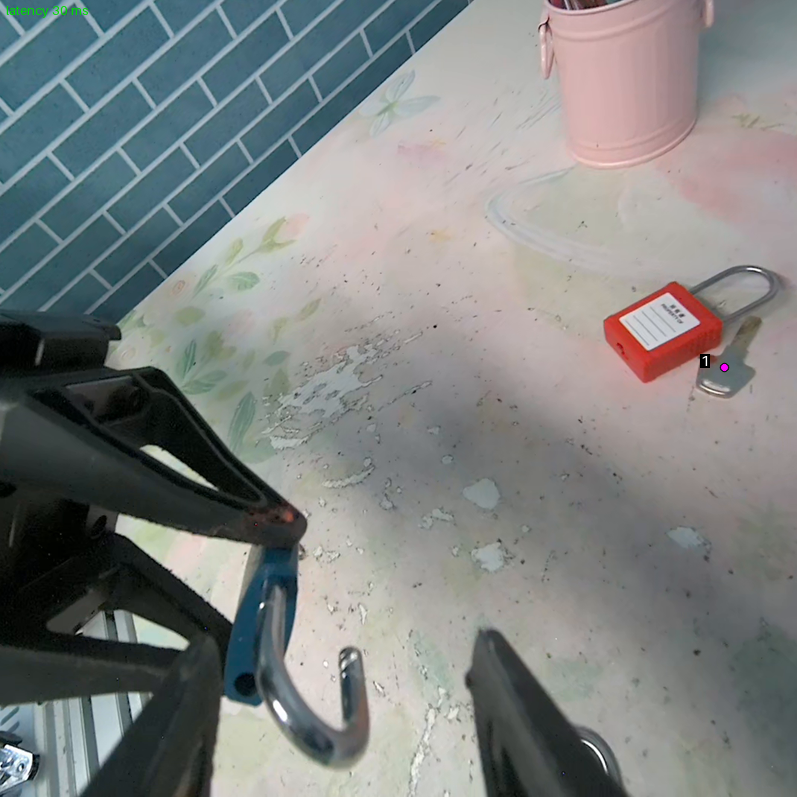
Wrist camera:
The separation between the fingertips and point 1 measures 28.8 cm.
